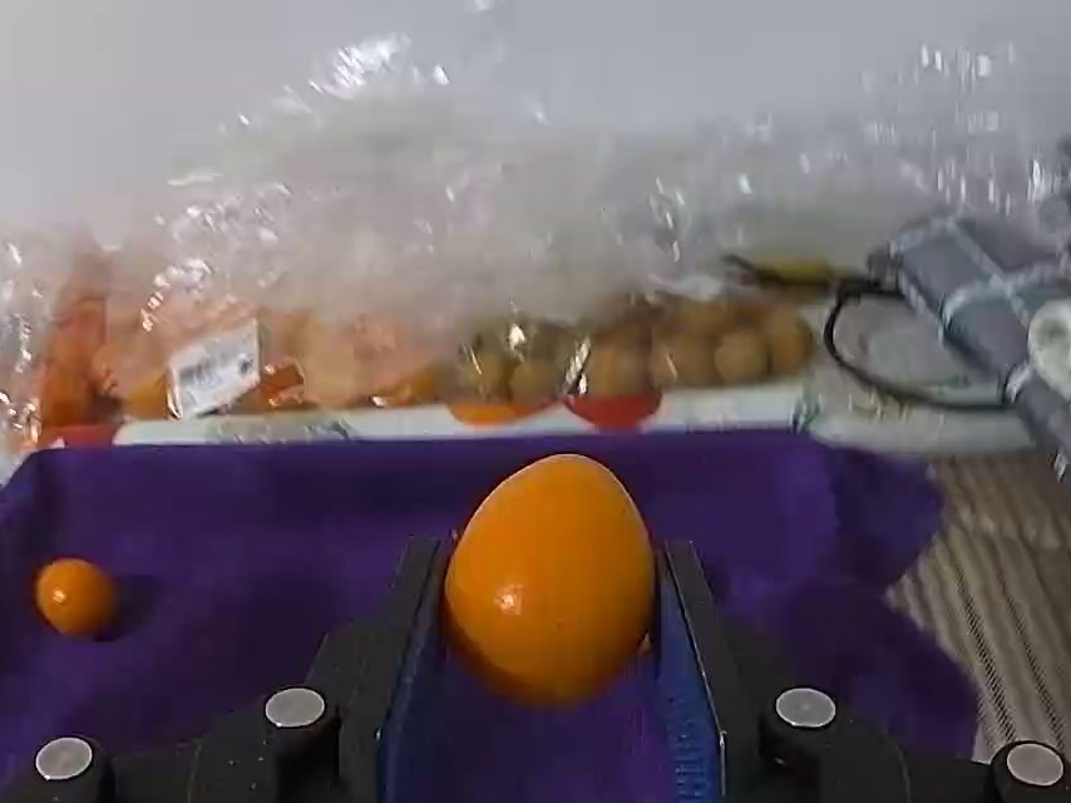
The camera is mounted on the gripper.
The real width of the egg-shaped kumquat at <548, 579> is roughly 33 mm.
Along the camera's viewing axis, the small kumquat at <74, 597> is 245 mm out.
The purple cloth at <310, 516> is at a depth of 287 mm.
